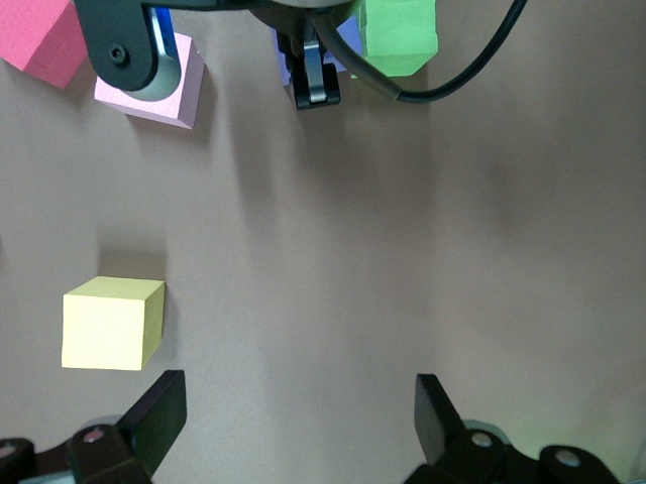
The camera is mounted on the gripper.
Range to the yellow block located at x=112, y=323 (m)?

It's roughly 0.306 metres from the lens.

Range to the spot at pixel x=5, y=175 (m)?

It's roughly 0.335 metres from the lens.

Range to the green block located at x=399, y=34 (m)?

It's roughly 0.309 metres from the lens.

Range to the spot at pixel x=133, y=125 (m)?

It's roughly 0.344 metres from the lens.

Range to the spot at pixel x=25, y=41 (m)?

It's roughly 0.273 metres from the lens.

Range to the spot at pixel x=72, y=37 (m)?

It's roughly 0.300 metres from the lens.

